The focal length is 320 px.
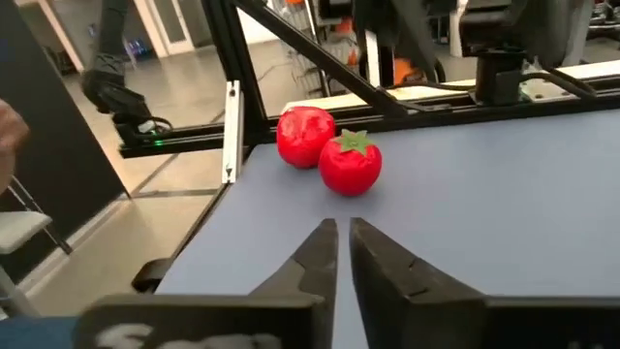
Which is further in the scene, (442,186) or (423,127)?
(423,127)

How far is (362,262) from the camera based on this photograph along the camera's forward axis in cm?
8.4

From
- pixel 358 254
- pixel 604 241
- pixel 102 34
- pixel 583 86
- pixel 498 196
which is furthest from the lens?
pixel 102 34

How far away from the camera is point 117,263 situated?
5.279 ft

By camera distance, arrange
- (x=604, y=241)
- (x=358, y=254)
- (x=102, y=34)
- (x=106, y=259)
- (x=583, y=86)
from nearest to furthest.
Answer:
(x=358, y=254)
(x=604, y=241)
(x=583, y=86)
(x=102, y=34)
(x=106, y=259)

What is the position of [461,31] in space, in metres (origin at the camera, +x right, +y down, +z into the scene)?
(0.182, -0.176, 0.379)

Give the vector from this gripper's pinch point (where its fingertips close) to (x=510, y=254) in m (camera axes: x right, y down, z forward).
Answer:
(0.142, 0.042, 0.131)

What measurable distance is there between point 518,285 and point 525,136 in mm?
226

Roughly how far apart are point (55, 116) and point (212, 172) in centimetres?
96.8

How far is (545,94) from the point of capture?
0.40 metres

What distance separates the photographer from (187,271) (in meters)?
0.29

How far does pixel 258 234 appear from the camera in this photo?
1.054 ft

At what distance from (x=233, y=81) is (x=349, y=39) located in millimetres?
2374

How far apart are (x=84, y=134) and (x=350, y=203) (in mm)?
2284

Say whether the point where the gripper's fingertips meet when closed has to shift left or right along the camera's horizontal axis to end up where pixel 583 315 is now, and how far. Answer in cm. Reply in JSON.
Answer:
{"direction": "right", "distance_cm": 1.9}

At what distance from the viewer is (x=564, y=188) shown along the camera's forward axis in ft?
0.94

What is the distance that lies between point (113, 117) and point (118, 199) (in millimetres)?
1971

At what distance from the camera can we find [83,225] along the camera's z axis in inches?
76.24

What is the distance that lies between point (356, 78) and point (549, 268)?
0.990ft

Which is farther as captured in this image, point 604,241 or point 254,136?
point 254,136

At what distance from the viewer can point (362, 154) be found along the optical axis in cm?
31.7

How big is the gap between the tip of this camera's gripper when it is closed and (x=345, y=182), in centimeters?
21.3

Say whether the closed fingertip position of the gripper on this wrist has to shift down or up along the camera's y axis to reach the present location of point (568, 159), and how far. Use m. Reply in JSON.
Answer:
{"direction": "up", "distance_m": 0.036}

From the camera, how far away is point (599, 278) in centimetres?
21.0

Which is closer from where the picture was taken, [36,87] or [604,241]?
[604,241]

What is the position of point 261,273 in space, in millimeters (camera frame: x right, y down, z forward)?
(-45, 85, 275)

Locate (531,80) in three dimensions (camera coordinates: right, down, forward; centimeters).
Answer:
(29.9, -13.0, 42.3)
